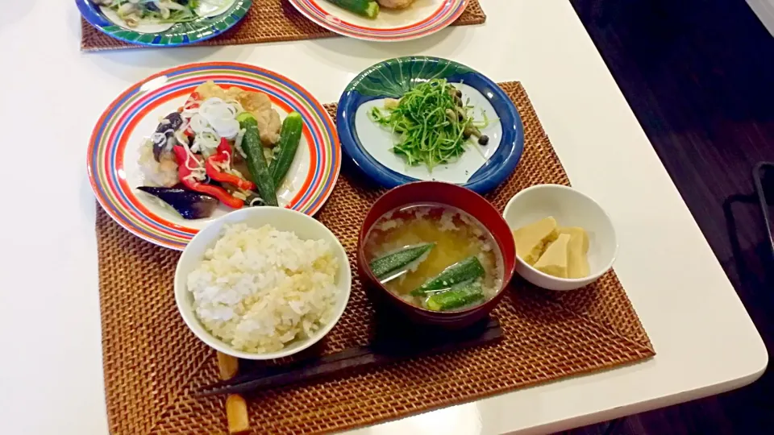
Query: At what distance from the camera does the wooden chopstick at (343, 363) appear? In millimeters, please. Number only.
Result: 637
Query: Please tell me the depth of the striped colorful plate at (164, 101) as seen from the camera. In millimeters, please. Number only.
Result: 754
Query: I'm trying to tell which is farther from the camera, the blue ceramic bowl at (395, 89) or the small white bowl at (257, 221).
Result: blue ceramic bowl
Query: I'd like to know the distance between the striped colorful plate at (164, 101) and the bowl of rice at (263, 283). In millimeters, please. Number only.
Result: 227
Query: What distance separates the small white bowl at (257, 221) from the blue ceramic bowl at (395, 89)? In millimeters, please. Number only.
Result: 218
Query: how much farther is the spot at pixel (408, 26) compared to the bowl of rice at (263, 283)
In millimeters, please. Number only.
Result: 261
Query: What's the distance to the spot at pixel (43, 95) from the camera position? In millimeters, please. Number only.
Result: 770
